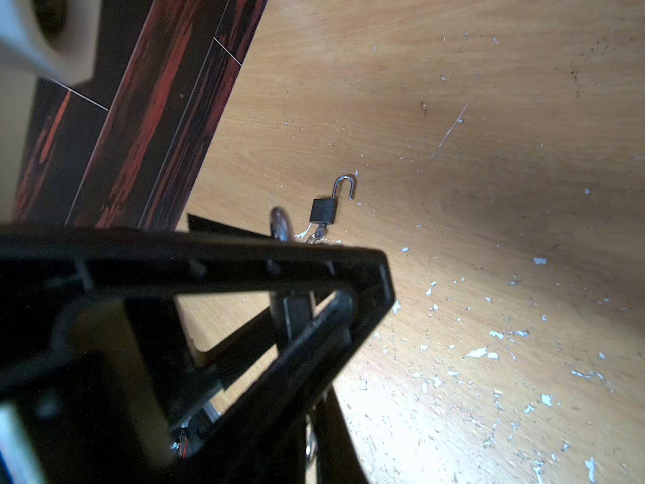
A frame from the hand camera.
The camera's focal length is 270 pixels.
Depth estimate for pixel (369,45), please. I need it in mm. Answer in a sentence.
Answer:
Pixel (369,45) has a depth from the camera of 360mm.
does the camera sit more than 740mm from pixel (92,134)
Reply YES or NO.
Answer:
NO
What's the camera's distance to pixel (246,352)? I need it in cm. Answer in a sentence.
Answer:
Pixel (246,352) has a depth from the camera of 10.4cm.
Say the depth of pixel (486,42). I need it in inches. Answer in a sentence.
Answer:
In camera coordinates, pixel (486,42) has a depth of 10.8in.
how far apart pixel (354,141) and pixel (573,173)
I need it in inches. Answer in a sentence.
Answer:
Measured in 3D, the distance from pixel (354,141) to pixel (573,173) is 8.1in.
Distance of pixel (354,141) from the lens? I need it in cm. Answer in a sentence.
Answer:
Pixel (354,141) is at a depth of 33.9cm.
